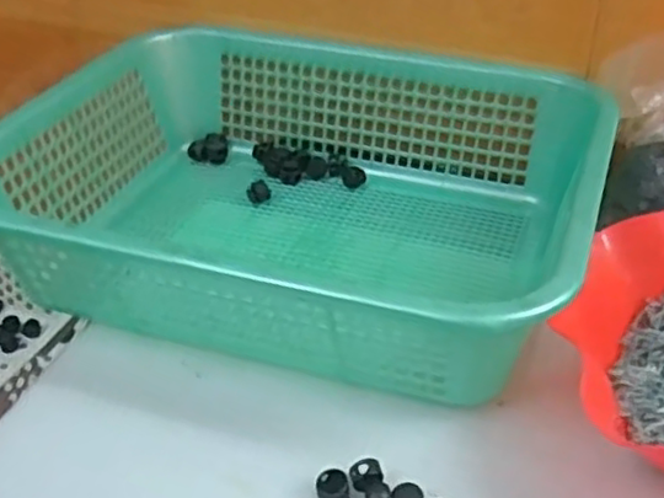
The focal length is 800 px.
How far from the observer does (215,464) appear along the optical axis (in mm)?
443

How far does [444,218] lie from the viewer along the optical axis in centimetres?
61.5

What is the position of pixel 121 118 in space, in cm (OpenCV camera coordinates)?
(-16.4, -10.2, 64.8)

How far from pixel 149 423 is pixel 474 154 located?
32.7 cm

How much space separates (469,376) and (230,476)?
5.53 inches

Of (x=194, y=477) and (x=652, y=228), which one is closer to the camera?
(x=194, y=477)

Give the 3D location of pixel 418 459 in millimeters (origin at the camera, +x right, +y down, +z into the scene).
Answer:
(48, 116, 433)

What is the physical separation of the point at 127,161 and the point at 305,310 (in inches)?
11.08

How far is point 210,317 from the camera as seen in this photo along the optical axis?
0.475 metres

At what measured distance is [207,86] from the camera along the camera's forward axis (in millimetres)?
697

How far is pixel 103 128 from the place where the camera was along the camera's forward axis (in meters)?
0.629

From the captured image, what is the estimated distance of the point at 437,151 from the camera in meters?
0.646

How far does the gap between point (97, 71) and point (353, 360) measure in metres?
0.326

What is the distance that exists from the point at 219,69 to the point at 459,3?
214mm

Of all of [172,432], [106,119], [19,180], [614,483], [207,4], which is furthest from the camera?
[207,4]

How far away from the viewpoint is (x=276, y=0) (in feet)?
2.207

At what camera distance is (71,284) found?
0.515m

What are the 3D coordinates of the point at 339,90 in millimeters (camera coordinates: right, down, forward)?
(7, -130, 662)

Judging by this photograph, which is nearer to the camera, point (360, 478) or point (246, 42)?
point (360, 478)

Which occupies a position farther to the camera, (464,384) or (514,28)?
(514,28)

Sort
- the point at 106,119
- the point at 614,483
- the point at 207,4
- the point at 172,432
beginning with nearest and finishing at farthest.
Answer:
the point at 614,483
the point at 172,432
the point at 106,119
the point at 207,4

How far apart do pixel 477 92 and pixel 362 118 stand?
0.102m

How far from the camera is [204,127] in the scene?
71.1cm
